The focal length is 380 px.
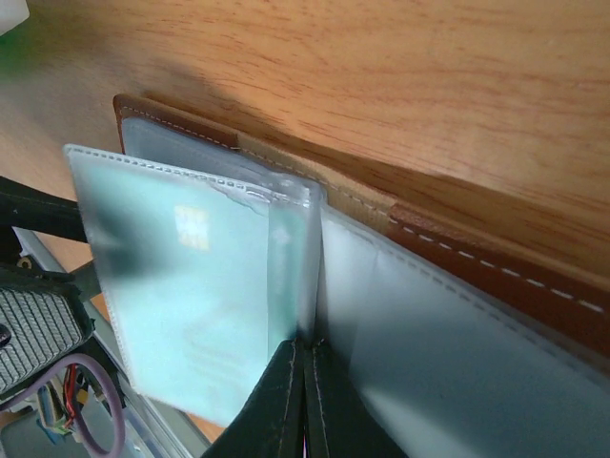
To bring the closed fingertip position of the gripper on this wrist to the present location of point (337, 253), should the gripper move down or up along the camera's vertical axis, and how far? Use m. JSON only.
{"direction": "up", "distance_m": 0.028}

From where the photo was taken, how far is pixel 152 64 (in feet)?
0.346

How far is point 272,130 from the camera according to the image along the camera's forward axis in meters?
0.081

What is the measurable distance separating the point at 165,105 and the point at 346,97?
0.211 ft

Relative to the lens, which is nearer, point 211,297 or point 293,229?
point 293,229

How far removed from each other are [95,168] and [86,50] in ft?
0.212

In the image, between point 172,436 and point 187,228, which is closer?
point 187,228

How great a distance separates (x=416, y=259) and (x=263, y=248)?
0.035 metres

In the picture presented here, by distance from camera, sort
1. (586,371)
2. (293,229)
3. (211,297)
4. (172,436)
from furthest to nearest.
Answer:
(172,436), (211,297), (293,229), (586,371)

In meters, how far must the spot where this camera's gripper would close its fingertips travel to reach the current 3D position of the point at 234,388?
0.032

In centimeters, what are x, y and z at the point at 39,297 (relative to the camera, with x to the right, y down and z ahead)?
(-5.8, 1.6, 8.2)

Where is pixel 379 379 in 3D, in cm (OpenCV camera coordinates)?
(1.6, 3.2, 7.9)

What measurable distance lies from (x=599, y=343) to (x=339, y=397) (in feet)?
0.127

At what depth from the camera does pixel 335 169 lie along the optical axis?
0.073 m

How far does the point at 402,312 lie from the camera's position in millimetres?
69

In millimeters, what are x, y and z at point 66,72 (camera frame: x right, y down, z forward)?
(-97, -63, 153)

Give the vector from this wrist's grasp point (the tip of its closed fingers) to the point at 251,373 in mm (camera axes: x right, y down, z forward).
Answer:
(-15, 8, 11)

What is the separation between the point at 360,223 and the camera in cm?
7.2

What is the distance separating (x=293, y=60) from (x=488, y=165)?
40 mm

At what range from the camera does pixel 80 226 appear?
120 millimetres

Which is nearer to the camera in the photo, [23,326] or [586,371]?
[586,371]

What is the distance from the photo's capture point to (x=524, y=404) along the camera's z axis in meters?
0.059

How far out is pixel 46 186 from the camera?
24.5 centimetres

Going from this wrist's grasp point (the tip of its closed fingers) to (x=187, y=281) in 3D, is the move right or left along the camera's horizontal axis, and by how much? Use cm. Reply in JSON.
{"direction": "left", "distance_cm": 3.1}

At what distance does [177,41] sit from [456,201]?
7.8 cm

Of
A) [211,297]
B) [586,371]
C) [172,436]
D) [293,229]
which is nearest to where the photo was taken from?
[586,371]

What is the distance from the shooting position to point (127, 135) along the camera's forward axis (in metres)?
0.108
